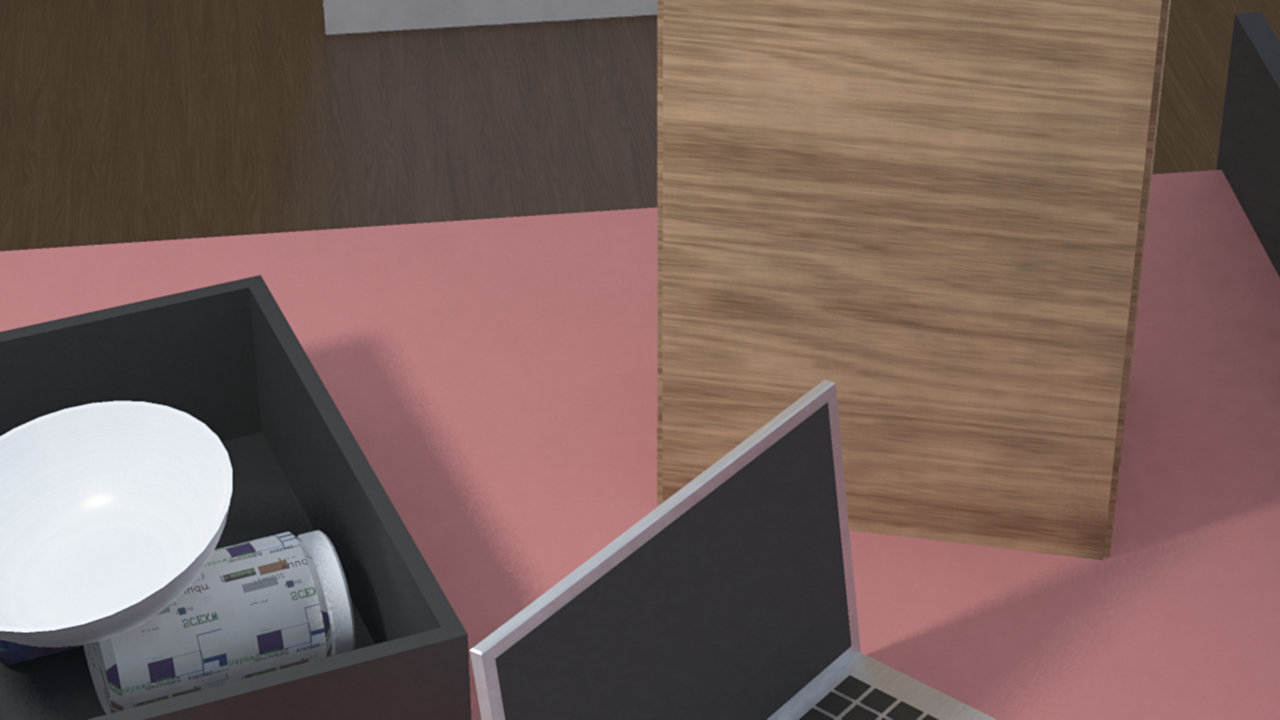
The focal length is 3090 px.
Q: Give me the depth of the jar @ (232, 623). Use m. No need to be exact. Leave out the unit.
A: 1.8
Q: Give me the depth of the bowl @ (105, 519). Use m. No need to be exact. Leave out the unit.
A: 1.8
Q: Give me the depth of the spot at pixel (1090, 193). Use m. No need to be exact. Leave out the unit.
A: 1.8
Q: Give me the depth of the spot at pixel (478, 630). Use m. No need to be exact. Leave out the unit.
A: 1.9
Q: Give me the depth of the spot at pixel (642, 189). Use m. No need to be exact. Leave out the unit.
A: 3.9
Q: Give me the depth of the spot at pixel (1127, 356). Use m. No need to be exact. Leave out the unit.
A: 1.9
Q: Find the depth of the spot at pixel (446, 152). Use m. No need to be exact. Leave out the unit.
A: 4.0
